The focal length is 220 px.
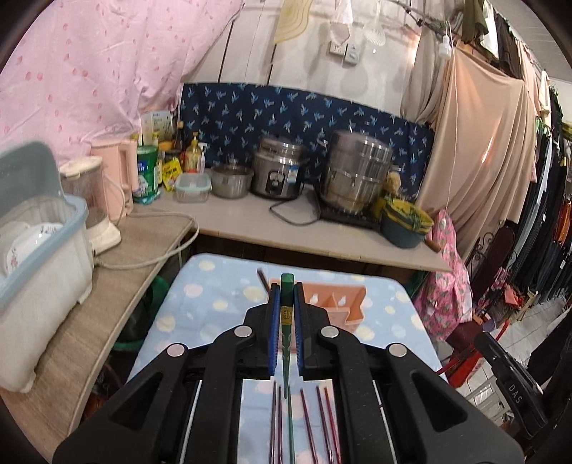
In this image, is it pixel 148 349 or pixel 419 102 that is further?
pixel 419 102

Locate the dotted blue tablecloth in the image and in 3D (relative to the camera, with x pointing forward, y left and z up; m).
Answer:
[215, 303], at (0.472, 0.167, -0.169)

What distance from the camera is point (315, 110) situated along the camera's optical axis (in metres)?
1.001

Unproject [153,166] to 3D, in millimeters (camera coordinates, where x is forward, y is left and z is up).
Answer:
(684, 494, 241)

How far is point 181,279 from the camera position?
1.670 ft

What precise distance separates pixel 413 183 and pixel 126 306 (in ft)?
4.328

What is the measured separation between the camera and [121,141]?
46.1cm

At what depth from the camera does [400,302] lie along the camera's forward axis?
582mm

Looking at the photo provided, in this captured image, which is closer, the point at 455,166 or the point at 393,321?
the point at 393,321

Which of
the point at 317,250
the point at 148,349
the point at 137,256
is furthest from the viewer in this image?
the point at 317,250

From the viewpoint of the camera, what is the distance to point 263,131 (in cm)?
107.2

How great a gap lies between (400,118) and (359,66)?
0.389 meters

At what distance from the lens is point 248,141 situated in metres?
1.112

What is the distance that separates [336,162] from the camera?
816mm

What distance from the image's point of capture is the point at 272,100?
3.215 feet

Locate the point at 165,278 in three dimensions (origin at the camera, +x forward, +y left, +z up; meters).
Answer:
(0.712, 0.449, -0.176)

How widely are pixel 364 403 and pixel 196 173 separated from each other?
39.90 inches

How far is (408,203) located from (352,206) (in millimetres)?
300
